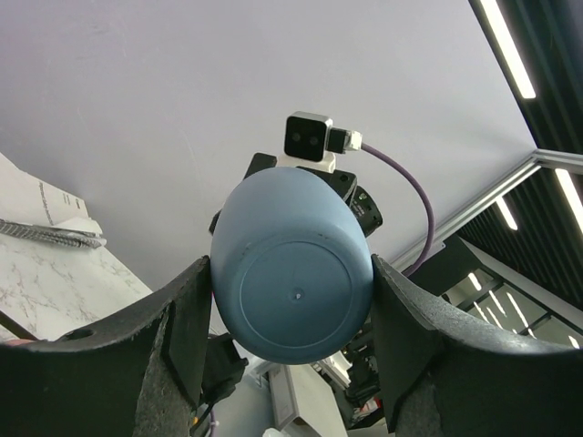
[request] quick check: the spot at [232, 305] or the spot at [538, 316] closer to cam?
Options: the spot at [538, 316] | the spot at [232, 305]
[reply] the spot at [232, 305]
[request] Estimate the distance from the camera to the spot at [388, 140].
Options: 46.6 centimeters | 81.8 centimeters | 143.3 centimeters
[reply] 81.8 centimeters
[request] Distance from camera: which is greater, the spot at [230, 344] or the spot at [202, 167]?
Options: the spot at [202, 167] | the spot at [230, 344]
[reply] the spot at [202, 167]
[request] Depth to the spot at [186, 320], please.
Options: 6.4 centimeters | 16.5 centimeters | 26.4 centimeters | 10.3 centimeters
[reply] 10.3 centimeters
